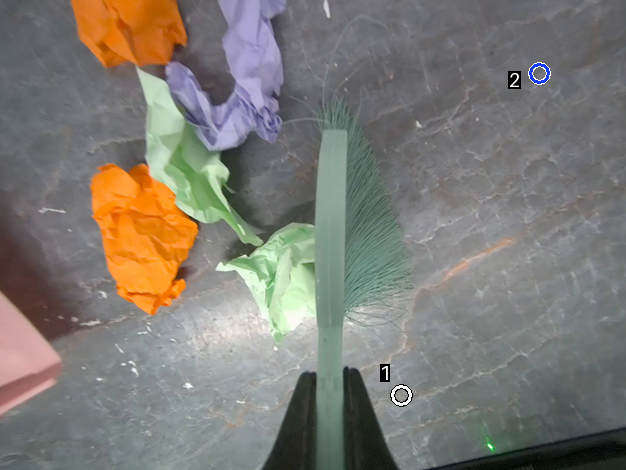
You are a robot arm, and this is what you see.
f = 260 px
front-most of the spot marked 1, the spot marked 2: The spot marked 2.
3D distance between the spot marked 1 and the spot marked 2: 22.4 centimetres.
